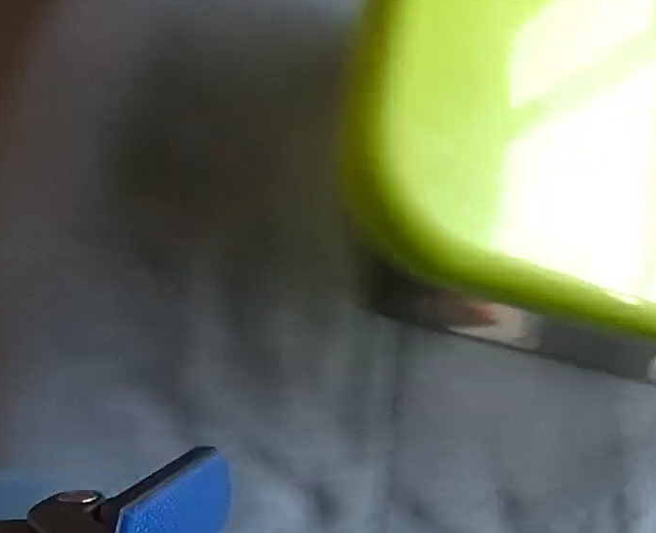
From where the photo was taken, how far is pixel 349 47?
0.396 meters

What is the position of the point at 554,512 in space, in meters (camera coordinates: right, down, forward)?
(0.127, 0.143, 0.380)

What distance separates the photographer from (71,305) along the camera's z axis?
319mm

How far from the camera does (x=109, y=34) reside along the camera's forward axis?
35.4 cm

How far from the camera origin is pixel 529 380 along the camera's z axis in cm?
39.3

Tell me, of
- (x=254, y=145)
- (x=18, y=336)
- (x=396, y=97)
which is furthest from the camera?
(x=254, y=145)

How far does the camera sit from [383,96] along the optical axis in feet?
0.765

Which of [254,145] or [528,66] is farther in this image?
[254,145]

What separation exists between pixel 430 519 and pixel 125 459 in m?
0.159

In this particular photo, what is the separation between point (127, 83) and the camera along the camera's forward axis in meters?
0.350

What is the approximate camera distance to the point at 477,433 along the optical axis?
37.6 cm

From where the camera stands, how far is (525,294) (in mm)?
235

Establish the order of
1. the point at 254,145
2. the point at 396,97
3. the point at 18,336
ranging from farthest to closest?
the point at 254,145, the point at 18,336, the point at 396,97

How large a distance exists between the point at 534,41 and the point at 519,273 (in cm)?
9.3

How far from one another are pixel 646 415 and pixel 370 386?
19.1 cm

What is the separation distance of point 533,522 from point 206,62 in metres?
0.310

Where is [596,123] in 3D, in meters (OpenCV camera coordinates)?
(0.102, -0.056, 0.258)

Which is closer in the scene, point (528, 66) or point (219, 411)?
point (528, 66)

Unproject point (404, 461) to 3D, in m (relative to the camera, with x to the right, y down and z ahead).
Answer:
(0.038, 0.101, 0.359)

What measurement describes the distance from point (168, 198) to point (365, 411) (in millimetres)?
144

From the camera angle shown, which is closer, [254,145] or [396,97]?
[396,97]

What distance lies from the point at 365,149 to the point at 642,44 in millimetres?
142

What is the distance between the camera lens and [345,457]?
1.144ft
